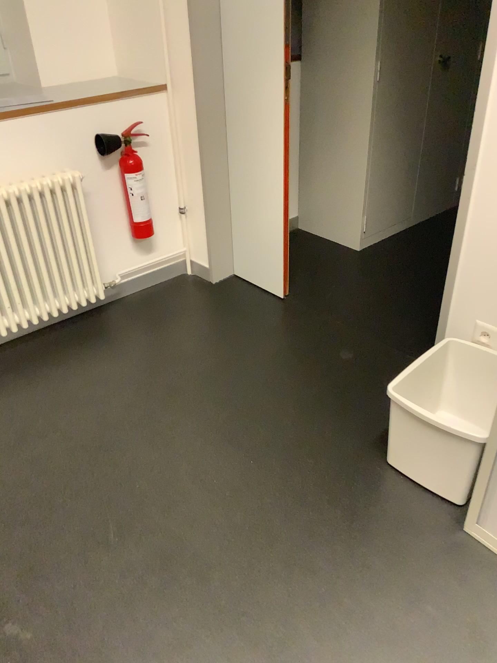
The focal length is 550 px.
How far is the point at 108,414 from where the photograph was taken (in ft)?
6.85

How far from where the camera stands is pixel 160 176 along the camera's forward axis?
275 cm

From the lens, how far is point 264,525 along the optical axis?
164 centimetres

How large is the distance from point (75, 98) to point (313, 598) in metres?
2.16

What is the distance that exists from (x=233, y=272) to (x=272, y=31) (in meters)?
1.17

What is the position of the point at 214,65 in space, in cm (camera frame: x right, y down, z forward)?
(-15, -116, 247)

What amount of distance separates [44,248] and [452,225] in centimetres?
161

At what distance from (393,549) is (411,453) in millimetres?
294

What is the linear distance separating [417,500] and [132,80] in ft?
7.70

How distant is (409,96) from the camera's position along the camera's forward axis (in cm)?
302

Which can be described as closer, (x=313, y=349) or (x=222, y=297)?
(x=313, y=349)

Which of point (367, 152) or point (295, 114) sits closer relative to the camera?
point (367, 152)

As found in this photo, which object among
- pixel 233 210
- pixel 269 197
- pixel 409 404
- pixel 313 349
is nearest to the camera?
pixel 409 404

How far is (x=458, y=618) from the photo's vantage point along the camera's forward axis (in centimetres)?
139

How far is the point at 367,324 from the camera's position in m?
2.55

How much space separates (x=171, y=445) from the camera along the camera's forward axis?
1940 mm

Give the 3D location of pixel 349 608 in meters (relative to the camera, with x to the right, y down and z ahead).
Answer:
(0.26, 0.73, 1.41)

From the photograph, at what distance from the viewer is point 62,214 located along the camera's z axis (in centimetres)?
231

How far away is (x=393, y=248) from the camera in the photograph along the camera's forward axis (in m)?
3.26

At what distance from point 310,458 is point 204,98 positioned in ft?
5.56

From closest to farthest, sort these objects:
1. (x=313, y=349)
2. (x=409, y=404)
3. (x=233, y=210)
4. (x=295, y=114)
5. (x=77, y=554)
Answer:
(x=77, y=554)
(x=409, y=404)
(x=313, y=349)
(x=233, y=210)
(x=295, y=114)

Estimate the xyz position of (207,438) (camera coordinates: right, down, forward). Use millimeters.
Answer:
(-144, 404, 1965)
